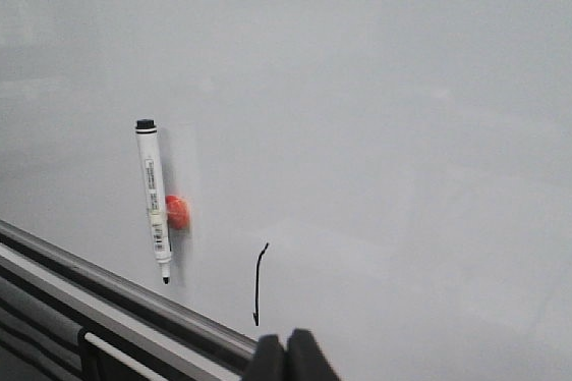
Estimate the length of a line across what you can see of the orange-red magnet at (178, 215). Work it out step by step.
True span ≈ 2.8 cm
Edge pixels: (176, 196), (180, 229)
Span in pixels = sqrt((180 - 176)^2 + (229 - 196)^2) = 33 px
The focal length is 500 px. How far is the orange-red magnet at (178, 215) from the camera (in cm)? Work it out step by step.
Distance from the camera = focal length * true span / span in pixels = 500 * 2.8 / 33 = 42.4 cm
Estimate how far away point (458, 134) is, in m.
0.254
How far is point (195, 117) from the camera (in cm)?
36.8
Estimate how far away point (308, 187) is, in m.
0.324
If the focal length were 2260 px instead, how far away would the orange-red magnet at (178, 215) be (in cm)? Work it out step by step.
Distance from the camera = focal length * true span / span in pixels = 2260 * 2.8 / 33 = 191.8 cm
